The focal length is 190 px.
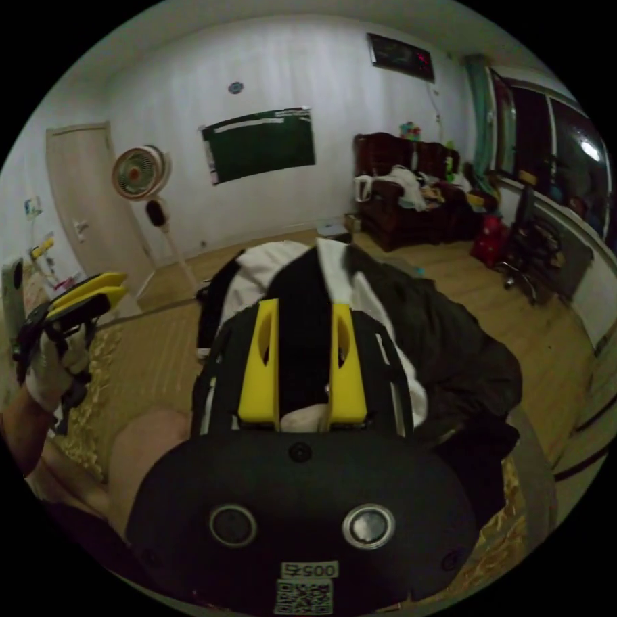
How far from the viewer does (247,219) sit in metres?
2.557

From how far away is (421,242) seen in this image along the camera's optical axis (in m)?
2.130

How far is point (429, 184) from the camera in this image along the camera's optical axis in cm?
169.4

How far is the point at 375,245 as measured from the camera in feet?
7.568

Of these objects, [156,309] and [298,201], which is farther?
[298,201]

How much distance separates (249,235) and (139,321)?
77.62 inches

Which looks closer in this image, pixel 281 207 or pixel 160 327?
pixel 160 327

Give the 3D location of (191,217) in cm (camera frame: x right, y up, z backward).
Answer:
(-174.4, 134.7, -230.1)

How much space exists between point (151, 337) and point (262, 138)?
8.778ft

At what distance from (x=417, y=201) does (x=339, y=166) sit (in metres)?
1.254

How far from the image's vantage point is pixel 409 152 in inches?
75.87

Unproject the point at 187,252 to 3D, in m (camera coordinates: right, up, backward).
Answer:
(-1.975, 0.909, -2.646)

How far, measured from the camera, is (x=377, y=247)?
225.6cm

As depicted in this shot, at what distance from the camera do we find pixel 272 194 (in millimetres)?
2385

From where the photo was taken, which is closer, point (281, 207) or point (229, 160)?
point (229, 160)

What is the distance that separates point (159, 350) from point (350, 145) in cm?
332.2

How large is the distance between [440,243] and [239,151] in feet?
9.811

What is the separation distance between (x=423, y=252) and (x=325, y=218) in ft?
5.106

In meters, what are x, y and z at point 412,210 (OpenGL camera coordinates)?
(1.185, 1.109, -1.798)

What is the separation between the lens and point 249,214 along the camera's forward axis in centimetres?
251.3

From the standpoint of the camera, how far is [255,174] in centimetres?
213.4
